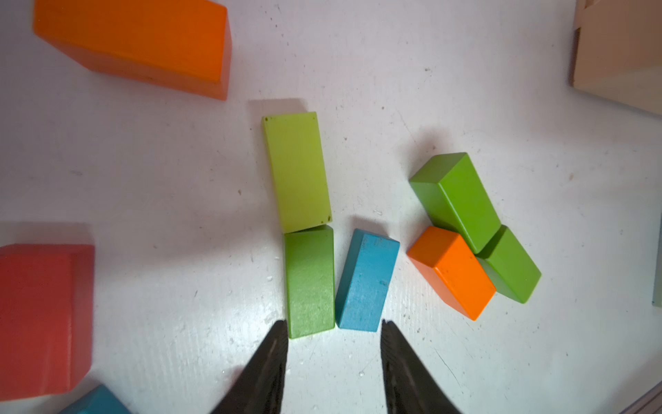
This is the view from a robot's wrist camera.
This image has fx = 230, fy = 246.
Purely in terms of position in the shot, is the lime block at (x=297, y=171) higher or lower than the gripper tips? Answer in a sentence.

The lime block at (x=297, y=171) is higher in the shot.

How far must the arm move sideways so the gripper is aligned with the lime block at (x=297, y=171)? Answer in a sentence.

Laterally, the lime block at (x=297, y=171) lies away from the gripper tips by 2 centimeters left.

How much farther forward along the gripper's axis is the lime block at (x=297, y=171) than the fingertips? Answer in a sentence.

Along the tool axis, the lime block at (x=297, y=171) sits beyond the tool tip by 6 centimeters.

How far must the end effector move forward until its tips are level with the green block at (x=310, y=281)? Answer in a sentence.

The fingertips would draw level with the green block at (x=310, y=281) after a forward move of 4 centimeters.

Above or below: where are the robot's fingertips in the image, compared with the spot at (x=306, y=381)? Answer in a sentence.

In the image, the robot's fingertips are above the spot at (x=306, y=381).

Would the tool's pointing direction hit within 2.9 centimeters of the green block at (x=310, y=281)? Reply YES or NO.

YES

